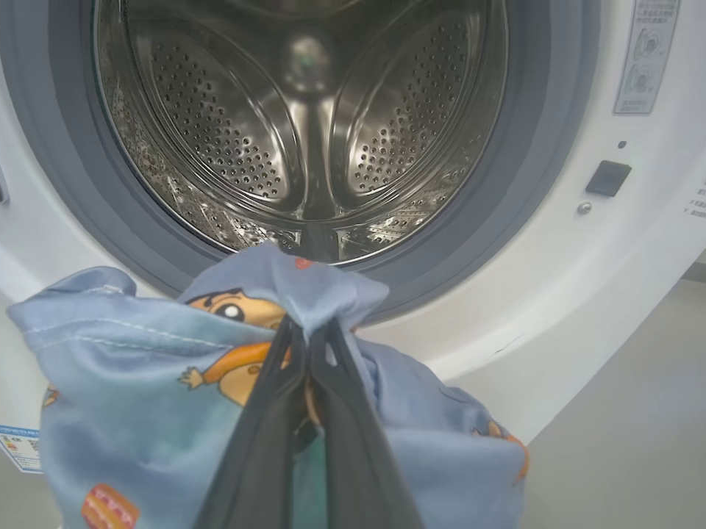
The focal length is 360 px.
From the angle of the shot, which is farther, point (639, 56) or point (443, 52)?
point (443, 52)

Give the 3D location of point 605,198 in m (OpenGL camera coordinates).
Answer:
(0.168, 0.044, -0.255)

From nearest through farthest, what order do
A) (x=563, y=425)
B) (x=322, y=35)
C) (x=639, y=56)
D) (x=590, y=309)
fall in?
(x=639, y=56), (x=590, y=309), (x=322, y=35), (x=563, y=425)

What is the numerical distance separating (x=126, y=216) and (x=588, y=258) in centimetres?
33.2

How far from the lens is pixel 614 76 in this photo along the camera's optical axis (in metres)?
0.209

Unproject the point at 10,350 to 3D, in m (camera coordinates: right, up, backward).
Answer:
(-0.275, -0.070, -0.261)

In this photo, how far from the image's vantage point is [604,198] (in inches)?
10.04

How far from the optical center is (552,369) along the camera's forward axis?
335mm

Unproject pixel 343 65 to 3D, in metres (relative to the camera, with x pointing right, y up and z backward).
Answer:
(-0.013, 0.267, -0.480)

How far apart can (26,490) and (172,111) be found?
529mm

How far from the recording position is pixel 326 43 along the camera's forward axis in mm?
459

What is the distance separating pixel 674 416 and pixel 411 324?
76.2 centimetres

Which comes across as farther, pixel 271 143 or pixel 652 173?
pixel 271 143

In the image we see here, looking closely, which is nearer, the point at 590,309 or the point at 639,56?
the point at 639,56

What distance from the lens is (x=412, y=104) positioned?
53.1 cm

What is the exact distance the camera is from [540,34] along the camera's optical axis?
0.644ft

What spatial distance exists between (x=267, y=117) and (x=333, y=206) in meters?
0.180

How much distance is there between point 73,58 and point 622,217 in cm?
36.5

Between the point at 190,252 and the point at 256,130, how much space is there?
31.4cm

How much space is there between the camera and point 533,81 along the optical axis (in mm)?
214

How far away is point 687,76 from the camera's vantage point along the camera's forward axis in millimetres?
209

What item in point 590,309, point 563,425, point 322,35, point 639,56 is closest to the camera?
point 639,56

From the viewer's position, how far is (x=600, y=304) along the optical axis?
29.0 cm
